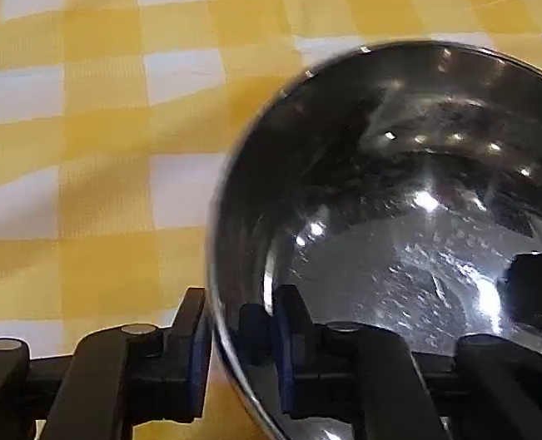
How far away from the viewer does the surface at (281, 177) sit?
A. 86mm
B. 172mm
B.
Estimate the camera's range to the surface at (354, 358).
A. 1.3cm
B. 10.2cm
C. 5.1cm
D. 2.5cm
B.
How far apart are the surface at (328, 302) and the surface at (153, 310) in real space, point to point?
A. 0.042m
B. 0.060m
B.
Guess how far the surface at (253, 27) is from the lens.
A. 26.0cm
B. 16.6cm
A.
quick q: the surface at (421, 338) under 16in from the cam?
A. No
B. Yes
B.
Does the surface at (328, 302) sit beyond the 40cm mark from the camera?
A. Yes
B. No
B.
